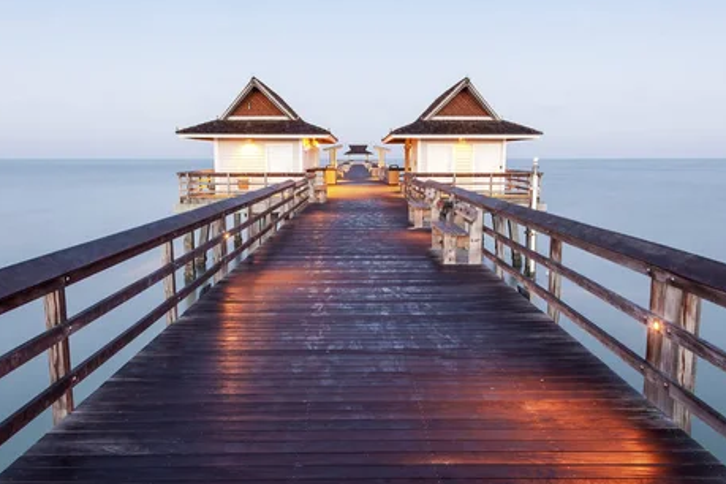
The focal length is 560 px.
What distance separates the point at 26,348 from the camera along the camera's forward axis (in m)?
2.77

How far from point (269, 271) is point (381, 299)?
7.51ft

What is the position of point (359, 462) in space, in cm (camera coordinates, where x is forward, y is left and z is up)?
(286, 2, -114)

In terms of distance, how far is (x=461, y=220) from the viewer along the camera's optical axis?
33.2ft

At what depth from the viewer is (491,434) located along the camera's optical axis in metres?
3.18

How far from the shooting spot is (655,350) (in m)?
3.44

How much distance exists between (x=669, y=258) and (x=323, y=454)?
2.23 metres

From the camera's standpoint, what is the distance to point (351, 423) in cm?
332

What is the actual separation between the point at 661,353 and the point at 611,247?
0.77m

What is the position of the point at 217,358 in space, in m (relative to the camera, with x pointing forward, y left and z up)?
(4.45, 1.17, -0.93)

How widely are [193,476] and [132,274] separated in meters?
26.2

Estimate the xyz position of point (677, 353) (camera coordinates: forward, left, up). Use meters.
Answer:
(3.25, -1.84, -0.65)

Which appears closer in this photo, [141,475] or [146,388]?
[141,475]

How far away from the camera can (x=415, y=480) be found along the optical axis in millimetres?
2688

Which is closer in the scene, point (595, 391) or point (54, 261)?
point (54, 261)

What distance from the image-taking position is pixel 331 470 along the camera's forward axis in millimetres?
2778

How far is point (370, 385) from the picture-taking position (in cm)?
393

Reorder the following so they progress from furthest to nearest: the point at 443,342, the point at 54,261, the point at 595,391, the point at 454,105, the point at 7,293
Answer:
the point at 454,105
the point at 443,342
the point at 595,391
the point at 54,261
the point at 7,293

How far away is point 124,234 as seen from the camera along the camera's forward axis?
4159 millimetres

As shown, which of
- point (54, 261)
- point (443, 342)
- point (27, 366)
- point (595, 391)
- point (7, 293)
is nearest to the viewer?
point (7, 293)

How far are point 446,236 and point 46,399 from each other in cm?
639

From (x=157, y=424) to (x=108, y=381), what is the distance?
81cm

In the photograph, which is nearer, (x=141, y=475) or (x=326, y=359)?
(x=141, y=475)
